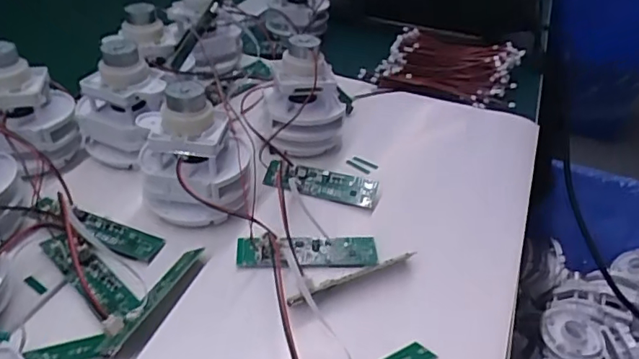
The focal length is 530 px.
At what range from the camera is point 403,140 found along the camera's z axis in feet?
1.61

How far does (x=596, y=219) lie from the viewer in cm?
77.7

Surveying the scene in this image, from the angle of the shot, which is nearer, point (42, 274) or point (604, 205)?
point (42, 274)

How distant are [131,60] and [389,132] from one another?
0.23 metres

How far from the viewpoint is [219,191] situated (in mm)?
328

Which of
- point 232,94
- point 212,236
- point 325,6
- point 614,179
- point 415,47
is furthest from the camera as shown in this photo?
point 614,179

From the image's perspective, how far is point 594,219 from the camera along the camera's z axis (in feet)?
2.55

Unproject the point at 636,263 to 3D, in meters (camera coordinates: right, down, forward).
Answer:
(0.460, 0.122, 0.768)

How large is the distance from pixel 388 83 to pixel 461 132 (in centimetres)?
8.7

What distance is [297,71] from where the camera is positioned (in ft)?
1.29

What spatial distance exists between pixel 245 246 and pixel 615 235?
0.66m

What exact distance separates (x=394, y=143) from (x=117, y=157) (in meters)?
0.24

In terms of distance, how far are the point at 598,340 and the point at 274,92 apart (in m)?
0.47

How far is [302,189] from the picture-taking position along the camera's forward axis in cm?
38.3

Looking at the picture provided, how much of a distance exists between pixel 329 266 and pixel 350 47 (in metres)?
0.42

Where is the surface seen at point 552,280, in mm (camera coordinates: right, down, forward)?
(318, 138, 722)

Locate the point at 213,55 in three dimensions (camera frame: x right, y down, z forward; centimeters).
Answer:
(-10.5, -12.3, 52.5)

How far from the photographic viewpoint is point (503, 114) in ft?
1.64

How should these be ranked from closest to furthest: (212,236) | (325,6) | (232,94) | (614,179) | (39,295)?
(39,295)
(212,236)
(232,94)
(325,6)
(614,179)

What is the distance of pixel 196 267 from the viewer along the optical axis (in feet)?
1.04

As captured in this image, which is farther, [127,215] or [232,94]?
[232,94]

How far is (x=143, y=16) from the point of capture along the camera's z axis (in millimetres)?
425

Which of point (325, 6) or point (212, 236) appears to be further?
point (325, 6)
